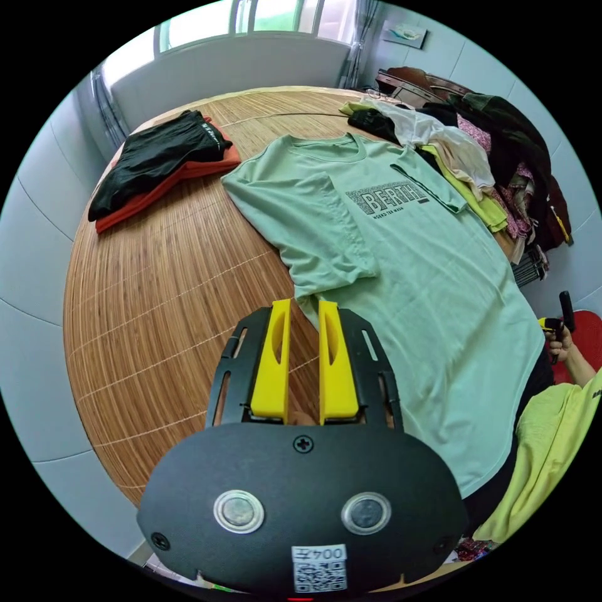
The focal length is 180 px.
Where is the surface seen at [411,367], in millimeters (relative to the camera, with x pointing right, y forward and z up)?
(128, 177, -69)

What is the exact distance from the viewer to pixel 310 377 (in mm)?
166

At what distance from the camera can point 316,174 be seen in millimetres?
237

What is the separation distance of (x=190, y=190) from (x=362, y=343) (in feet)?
1.113

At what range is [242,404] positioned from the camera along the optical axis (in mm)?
62

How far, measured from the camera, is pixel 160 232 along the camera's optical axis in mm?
198

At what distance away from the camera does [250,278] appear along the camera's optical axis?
196mm

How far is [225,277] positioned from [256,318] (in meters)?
0.117

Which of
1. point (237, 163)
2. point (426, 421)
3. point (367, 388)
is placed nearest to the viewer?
point (367, 388)

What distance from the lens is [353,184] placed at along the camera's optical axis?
0.822ft

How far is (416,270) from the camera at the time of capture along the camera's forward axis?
213mm

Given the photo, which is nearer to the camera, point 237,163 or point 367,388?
point 367,388

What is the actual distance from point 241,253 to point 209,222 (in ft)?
0.251

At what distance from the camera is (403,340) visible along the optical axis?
0.184 metres

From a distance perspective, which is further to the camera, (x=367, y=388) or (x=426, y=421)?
(x=426, y=421)

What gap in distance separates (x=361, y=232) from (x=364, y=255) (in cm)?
4.0

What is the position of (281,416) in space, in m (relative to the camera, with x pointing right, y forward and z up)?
(-0.008, 0.061, -0.042)

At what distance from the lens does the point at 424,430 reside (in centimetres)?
15.5

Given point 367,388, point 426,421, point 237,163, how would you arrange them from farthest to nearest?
point 237,163, point 426,421, point 367,388

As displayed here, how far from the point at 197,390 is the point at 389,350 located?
21.1 centimetres

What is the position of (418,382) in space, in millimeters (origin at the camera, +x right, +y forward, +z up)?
(138, 172, -89)

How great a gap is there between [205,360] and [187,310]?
6.0 centimetres
